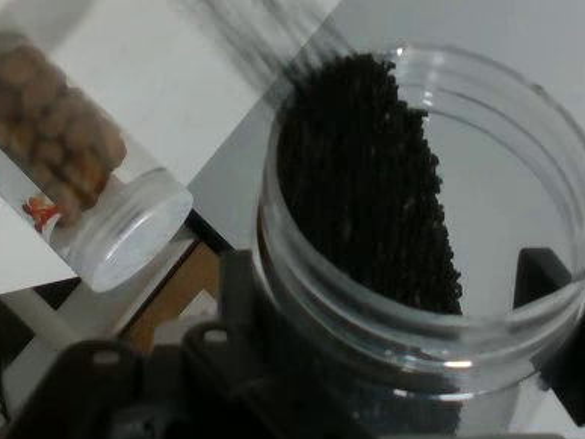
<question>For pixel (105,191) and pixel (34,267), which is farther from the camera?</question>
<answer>Pixel (34,267).</answer>
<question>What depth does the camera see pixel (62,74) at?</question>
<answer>44.1 centimeters.</answer>
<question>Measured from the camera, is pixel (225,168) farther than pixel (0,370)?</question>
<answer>No.</answer>
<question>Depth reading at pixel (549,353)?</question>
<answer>15.9 centimeters.</answer>
